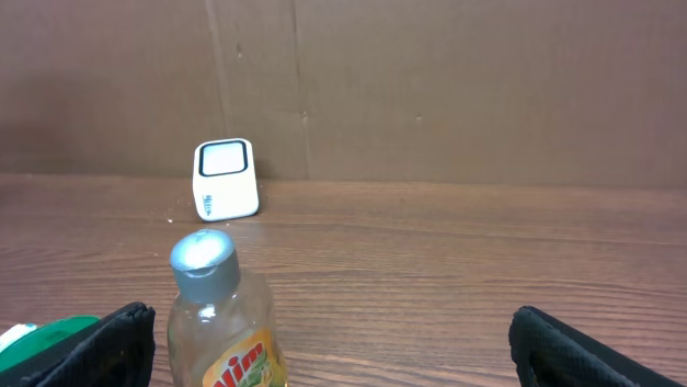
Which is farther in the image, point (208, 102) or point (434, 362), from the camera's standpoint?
point (208, 102)

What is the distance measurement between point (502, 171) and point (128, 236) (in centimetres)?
58.4

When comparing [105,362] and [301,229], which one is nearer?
[105,362]

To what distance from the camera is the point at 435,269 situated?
1.326 ft

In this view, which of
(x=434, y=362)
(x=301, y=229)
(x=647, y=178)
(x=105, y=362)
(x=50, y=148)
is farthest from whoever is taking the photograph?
(x=50, y=148)

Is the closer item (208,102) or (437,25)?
(437,25)

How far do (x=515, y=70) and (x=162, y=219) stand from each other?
1.884 feet

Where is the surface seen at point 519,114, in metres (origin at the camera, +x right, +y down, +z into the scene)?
(0.273, -0.122, 0.549)

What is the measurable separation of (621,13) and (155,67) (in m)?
0.716

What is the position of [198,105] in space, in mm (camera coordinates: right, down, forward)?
(-259, -157, 632)

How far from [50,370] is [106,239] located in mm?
513

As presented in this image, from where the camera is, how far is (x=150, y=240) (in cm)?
48.6

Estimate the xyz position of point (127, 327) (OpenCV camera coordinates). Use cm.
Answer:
(-5.1, 3.1, 8.3)

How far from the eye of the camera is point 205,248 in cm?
17.1

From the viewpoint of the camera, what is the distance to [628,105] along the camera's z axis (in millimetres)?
519

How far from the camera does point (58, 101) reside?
2.224ft

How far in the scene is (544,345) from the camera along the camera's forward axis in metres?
0.080

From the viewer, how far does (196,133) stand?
657 millimetres

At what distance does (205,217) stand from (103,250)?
0.441 feet

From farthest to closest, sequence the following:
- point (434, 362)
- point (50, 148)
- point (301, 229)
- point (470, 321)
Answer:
point (50, 148), point (301, 229), point (470, 321), point (434, 362)

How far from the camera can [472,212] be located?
519 millimetres

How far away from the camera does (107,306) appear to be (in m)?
0.370

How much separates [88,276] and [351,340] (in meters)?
0.328
